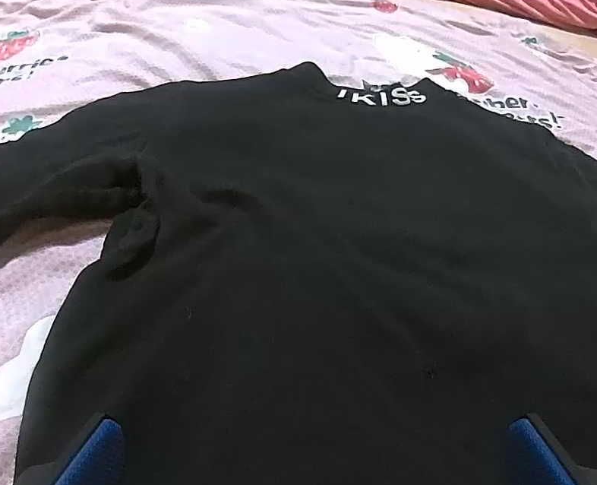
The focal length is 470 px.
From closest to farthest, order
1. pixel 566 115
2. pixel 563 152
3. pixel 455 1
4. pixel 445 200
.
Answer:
pixel 445 200 → pixel 563 152 → pixel 566 115 → pixel 455 1

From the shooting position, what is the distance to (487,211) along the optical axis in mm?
327

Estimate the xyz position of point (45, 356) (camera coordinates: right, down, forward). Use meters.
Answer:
(-0.115, 0.049, 0.186)

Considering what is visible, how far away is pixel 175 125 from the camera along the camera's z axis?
346 mm

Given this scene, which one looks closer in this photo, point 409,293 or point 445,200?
point 409,293

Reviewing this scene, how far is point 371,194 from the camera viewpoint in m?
0.321

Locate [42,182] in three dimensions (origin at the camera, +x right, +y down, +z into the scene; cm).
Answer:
(-17.1, -4.4, 27.8)

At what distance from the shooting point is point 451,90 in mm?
458

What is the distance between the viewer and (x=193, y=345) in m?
0.212

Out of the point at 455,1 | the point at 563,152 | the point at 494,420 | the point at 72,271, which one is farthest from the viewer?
the point at 455,1

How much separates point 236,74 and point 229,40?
9.7 centimetres

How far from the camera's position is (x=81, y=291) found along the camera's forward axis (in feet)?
0.706

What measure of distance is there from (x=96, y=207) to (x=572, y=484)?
281mm

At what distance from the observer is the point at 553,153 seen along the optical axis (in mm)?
407

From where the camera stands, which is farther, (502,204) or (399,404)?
(502,204)

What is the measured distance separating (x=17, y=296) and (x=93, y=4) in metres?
0.507

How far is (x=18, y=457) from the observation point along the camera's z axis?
0.155 meters

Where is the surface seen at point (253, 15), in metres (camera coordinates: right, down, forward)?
(-0.060, -0.302, 0.568)

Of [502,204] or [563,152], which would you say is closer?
[502,204]

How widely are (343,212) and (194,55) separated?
271mm

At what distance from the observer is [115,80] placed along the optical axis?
16.31 inches

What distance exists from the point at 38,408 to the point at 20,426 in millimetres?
12

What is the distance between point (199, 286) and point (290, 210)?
85mm
